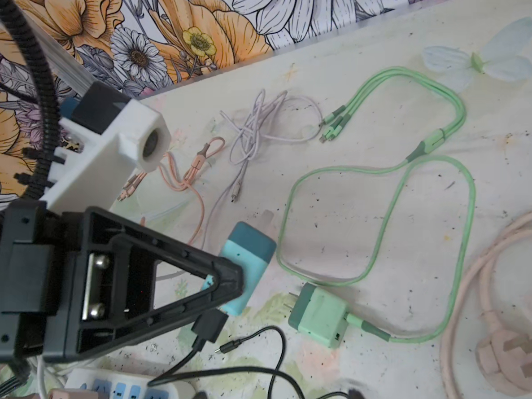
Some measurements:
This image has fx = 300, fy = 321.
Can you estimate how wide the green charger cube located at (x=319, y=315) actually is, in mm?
I'd put it at 48 millimeters.
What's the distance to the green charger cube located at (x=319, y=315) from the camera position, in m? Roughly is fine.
About 0.26 meters from the camera.
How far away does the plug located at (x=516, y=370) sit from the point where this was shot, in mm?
Approximately 185 millimeters.
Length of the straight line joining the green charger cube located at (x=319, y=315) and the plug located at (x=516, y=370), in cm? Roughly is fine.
~14 centimeters
